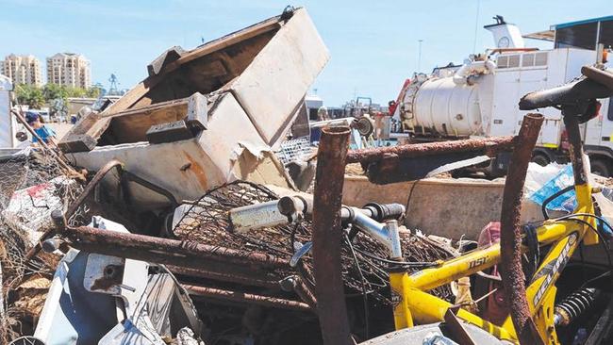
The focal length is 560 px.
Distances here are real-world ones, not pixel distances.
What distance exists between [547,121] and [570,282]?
297 inches

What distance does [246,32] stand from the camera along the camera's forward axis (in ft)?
14.6

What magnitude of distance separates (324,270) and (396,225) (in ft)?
1.06

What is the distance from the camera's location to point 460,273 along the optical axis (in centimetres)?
192

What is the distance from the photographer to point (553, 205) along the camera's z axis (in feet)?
9.87

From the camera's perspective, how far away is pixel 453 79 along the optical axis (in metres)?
11.2

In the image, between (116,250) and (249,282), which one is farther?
(249,282)

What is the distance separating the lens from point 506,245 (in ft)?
5.47

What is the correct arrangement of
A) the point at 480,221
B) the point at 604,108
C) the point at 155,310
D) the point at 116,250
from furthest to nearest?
the point at 604,108 → the point at 480,221 → the point at 155,310 → the point at 116,250

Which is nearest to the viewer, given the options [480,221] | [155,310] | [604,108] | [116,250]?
[116,250]

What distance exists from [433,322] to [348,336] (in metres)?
0.46

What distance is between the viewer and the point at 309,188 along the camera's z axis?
425 cm

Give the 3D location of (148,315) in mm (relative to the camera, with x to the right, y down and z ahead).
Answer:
(-661, 598, 2342)

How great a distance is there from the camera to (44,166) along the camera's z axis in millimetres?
3623

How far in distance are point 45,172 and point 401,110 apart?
9777 millimetres

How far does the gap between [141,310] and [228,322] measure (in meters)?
0.69

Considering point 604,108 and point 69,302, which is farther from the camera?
point 604,108

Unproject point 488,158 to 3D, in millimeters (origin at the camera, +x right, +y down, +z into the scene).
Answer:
(551, -42, 1698)

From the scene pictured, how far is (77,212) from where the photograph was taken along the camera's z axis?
339cm

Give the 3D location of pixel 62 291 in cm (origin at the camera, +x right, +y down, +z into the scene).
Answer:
(-106, 52, 242)

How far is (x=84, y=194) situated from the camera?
2.98 meters

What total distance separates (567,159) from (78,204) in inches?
336
